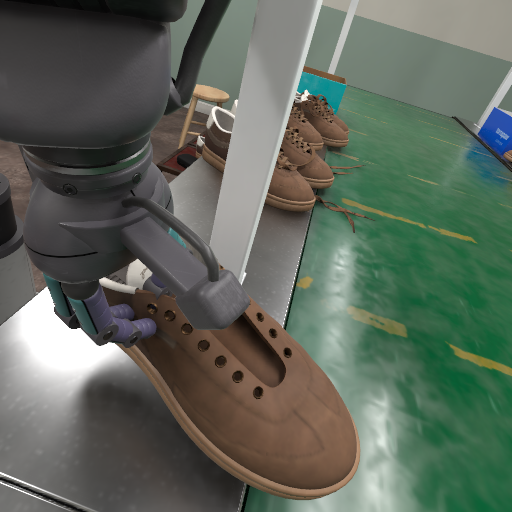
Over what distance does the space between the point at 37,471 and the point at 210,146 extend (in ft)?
1.744

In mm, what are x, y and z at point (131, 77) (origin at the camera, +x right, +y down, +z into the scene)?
(-28, -40, 78)

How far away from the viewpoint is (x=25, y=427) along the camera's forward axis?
0.769 ft

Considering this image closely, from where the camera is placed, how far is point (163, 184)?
0.129 metres

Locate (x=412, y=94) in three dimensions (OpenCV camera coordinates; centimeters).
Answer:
(133.7, -137.9, 293.4)

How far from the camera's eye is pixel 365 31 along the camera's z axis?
2.775 m

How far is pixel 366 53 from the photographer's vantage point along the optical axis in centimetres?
285.3

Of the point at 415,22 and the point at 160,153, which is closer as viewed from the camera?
the point at 160,153

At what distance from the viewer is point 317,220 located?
590 millimetres

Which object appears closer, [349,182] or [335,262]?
[335,262]

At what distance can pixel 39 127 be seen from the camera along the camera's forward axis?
0.077 metres

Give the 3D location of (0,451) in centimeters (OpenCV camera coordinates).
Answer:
(-16.4, 12.5, 22.0)

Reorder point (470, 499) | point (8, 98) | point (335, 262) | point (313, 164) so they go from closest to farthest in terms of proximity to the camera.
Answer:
point (8, 98) → point (470, 499) → point (335, 262) → point (313, 164)

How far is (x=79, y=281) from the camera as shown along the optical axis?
0.121m

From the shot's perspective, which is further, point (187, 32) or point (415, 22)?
point (187, 32)

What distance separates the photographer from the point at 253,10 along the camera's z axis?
2876 millimetres

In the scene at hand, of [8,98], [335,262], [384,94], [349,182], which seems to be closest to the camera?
[8,98]

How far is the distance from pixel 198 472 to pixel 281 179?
0.426 meters

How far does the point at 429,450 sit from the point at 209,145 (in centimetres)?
54.8

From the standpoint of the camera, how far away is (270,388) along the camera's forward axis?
19.2 cm

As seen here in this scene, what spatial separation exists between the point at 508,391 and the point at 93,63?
0.479 m

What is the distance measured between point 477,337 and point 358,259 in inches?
7.16

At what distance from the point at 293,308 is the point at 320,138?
0.559 metres
